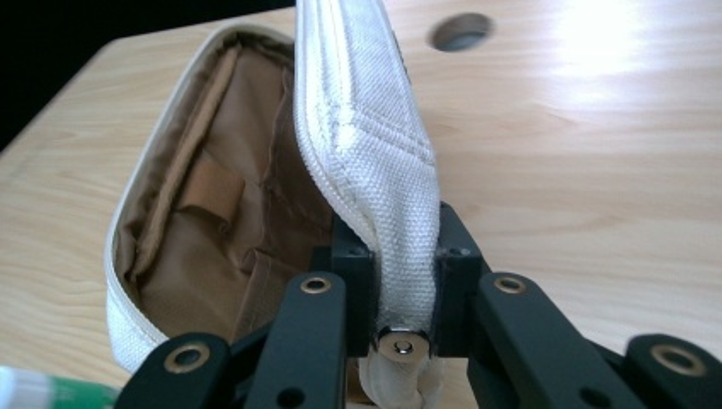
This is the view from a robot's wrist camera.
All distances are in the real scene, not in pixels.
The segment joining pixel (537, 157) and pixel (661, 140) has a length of 5.9 centimetres.
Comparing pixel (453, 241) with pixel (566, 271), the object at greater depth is pixel (566, 271).
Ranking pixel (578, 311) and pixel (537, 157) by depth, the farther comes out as pixel (537, 157).
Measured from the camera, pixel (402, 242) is 8.2 centimetres away.
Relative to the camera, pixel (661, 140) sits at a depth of 18.8 centimetres.
